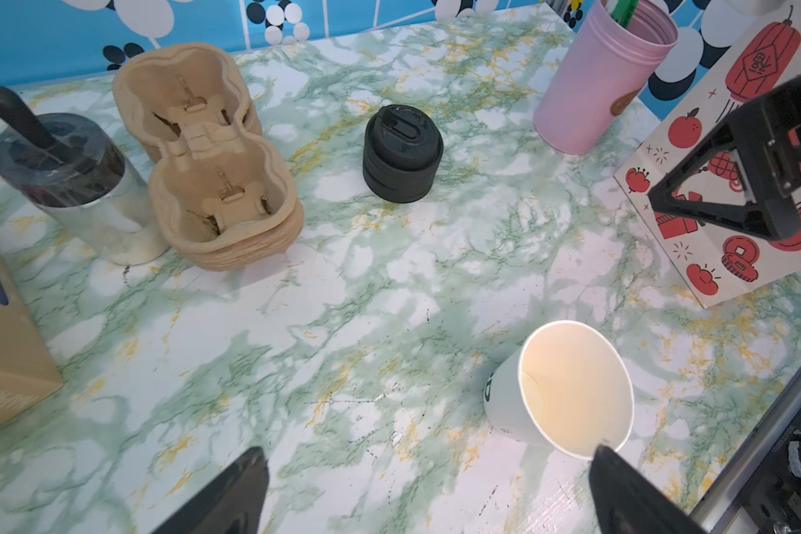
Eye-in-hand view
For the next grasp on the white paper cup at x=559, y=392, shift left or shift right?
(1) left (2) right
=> (2) right
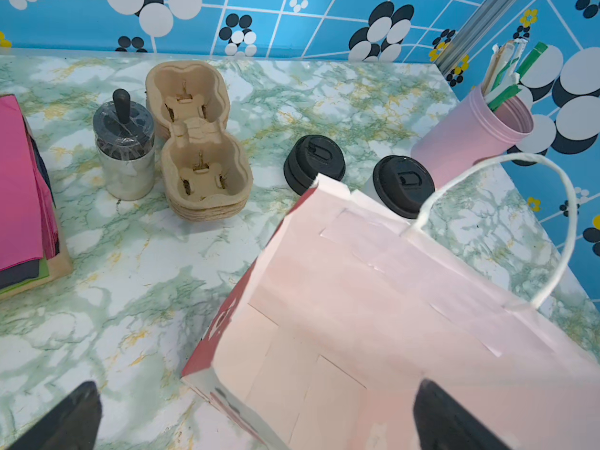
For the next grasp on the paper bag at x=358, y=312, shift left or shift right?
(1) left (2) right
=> (2) right
